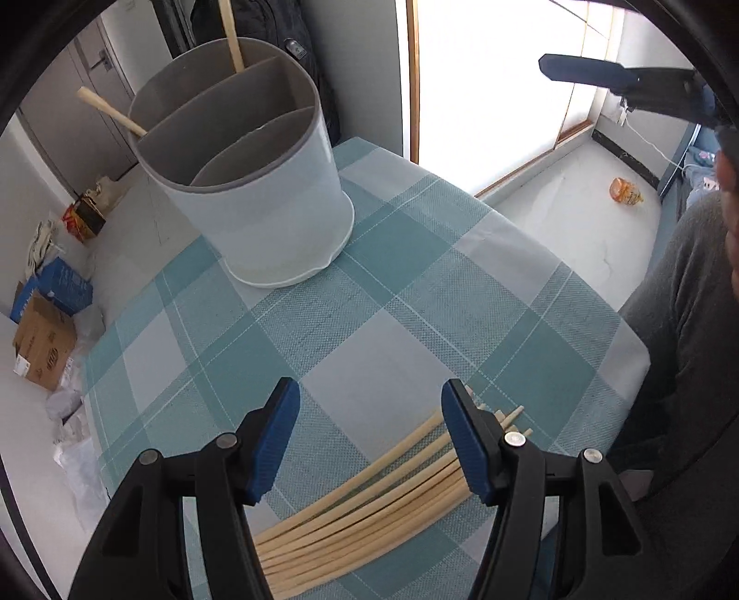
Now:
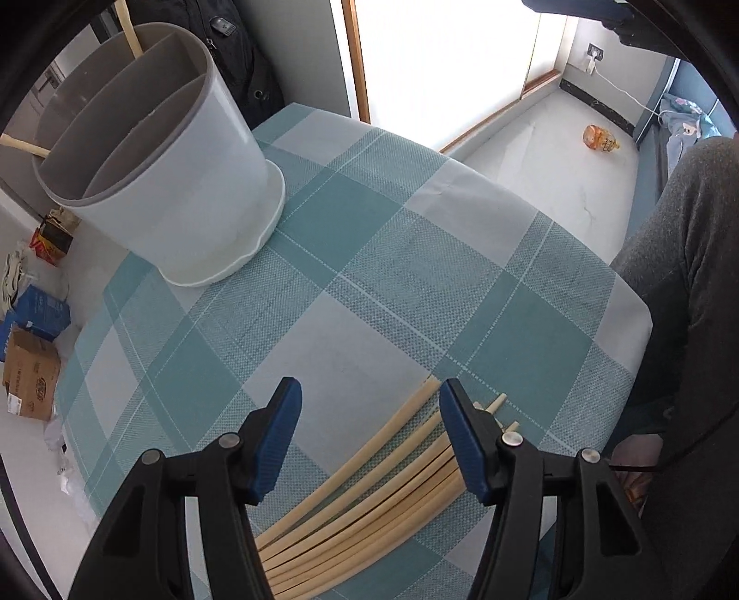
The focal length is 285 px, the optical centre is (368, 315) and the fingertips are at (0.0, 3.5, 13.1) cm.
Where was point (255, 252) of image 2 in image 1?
[324, 267]
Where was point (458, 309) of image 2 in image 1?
[491, 334]
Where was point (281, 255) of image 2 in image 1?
[346, 273]
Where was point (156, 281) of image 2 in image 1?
[217, 277]
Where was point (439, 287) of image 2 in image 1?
[476, 316]
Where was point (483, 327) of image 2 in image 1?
[509, 351]
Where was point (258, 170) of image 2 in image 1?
[337, 198]
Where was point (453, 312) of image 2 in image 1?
[486, 337]
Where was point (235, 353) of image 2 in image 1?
[296, 350]
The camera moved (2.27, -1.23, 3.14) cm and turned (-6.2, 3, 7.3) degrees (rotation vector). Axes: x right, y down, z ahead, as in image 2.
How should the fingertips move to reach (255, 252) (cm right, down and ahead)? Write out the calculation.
Same point in image 1: (324, 267)
Lens distortion: too large to triangulate
Depth by eye ≈ 15.9 cm
Right of the camera ≈ -6.8 cm
Down from the camera ≈ -3.8 cm
From the fingertips = (right, down, depth) - fingertips = (-6.8, -3.8, 15.9) - (0.0, 3.5, 13.1) = (-6.8, -7.3, 2.8) cm
Would closing now pinch that exact spot? no
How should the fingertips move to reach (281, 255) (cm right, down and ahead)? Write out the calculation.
Same point in image 1: (346, 273)
Lens distortion: too large to triangulate
Depth by eye ≈ 17.3 cm
Right of the camera ≈ -5.6 cm
Down from the camera ≈ -3.8 cm
From the fingertips = (right, down, depth) - fingertips = (-5.6, -3.8, 17.3) - (0.0, 3.5, 13.1) = (-5.6, -7.3, 4.2) cm
Would closing now pinch that exact spot? no
